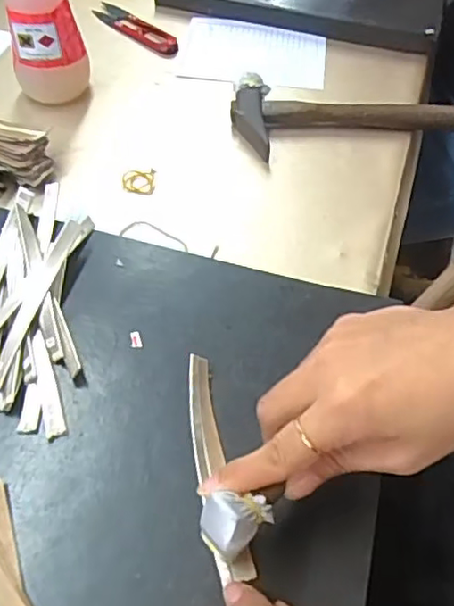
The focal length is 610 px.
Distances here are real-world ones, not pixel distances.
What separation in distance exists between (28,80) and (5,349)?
0.27 metres

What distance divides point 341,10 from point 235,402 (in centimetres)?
44.3

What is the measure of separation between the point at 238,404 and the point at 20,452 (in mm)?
128

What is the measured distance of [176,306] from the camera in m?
0.41

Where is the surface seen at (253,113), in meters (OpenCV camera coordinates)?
(0.023, -0.162, 0.515)

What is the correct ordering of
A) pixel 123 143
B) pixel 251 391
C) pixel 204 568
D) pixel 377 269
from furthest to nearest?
pixel 123 143 > pixel 377 269 > pixel 251 391 > pixel 204 568

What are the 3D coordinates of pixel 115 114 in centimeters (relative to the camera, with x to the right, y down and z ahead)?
(-10.1, -17.0, 54.4)

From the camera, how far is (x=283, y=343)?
394 millimetres

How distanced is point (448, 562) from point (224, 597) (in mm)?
230

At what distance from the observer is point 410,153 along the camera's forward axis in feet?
1.74

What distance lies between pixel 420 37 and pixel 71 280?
415mm

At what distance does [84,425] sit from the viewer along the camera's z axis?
1.201 ft

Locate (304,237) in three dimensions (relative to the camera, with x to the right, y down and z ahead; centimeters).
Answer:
(6.1, -5.1, 47.7)

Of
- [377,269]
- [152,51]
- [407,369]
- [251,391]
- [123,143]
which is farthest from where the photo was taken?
[152,51]

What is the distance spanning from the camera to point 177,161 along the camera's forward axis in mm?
508

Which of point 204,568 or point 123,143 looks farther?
point 123,143

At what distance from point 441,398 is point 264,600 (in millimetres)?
125

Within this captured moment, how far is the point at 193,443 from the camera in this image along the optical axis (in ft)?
1.16

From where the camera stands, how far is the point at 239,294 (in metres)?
0.41

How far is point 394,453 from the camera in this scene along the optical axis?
27.5 cm

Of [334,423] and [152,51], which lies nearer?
[334,423]

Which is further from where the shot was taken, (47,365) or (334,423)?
(47,365)

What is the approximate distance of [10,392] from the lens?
0.36 m
